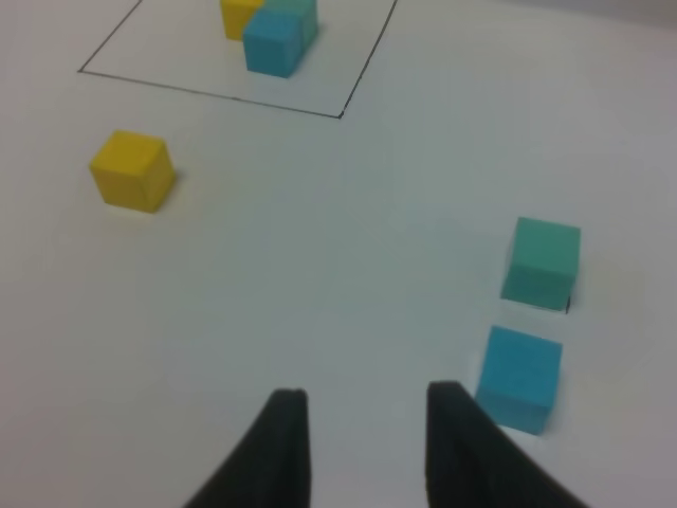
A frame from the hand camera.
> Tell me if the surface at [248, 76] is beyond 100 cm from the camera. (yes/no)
No.
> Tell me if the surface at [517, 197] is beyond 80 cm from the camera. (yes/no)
No.
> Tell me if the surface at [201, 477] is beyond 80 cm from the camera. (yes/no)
No.
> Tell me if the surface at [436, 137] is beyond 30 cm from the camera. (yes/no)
Yes.
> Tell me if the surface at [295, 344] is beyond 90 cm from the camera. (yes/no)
No.
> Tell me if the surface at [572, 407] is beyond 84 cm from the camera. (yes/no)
No.
